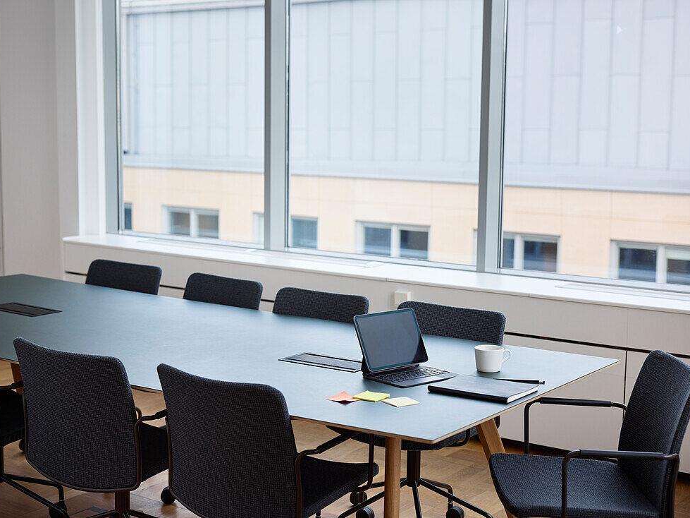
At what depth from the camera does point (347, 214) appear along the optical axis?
6091 mm

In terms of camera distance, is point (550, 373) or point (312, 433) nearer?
point (550, 373)

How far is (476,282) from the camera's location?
497 centimetres

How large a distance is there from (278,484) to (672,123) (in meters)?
3.33

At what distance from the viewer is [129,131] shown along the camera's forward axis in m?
7.15

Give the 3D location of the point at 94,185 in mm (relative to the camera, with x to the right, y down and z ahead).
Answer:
(-2121, -617, 6969)

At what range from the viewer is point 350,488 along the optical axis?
9.58 feet

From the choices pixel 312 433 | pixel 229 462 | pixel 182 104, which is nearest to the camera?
pixel 229 462

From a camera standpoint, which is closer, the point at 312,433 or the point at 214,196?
the point at 312,433

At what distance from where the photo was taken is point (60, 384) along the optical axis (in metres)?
2.97

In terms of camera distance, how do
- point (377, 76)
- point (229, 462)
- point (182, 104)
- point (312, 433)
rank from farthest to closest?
point (182, 104) > point (377, 76) > point (312, 433) > point (229, 462)

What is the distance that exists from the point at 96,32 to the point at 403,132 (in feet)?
9.46

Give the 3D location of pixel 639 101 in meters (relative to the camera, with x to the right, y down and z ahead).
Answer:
(1.71, -0.91, 4.83)

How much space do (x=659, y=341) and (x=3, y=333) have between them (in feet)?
10.5

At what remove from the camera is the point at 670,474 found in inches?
107

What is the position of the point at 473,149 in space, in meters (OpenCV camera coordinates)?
(0.84, -0.72, 5.44)

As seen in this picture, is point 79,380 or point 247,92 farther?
point 247,92

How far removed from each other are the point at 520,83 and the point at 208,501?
351 centimetres

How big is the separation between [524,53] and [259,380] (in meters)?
3.12

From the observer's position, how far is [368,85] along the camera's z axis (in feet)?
19.2

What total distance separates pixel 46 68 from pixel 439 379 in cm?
523

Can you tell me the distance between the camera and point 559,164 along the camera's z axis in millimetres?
5126

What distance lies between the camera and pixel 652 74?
188 inches
